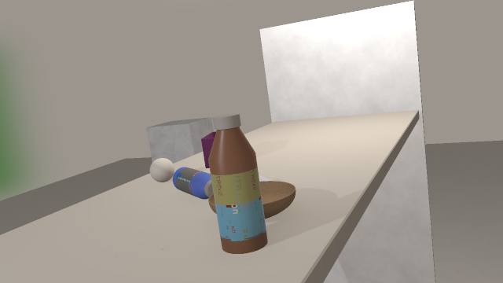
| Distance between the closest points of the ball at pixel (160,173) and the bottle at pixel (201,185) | 8.5 cm |
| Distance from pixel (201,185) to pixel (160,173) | 19.6 cm |
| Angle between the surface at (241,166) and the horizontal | 90 degrees |
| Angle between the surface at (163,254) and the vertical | 90 degrees |
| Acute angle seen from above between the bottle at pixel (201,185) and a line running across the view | 58 degrees |
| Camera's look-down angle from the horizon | 9 degrees |
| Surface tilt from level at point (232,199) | 90 degrees |
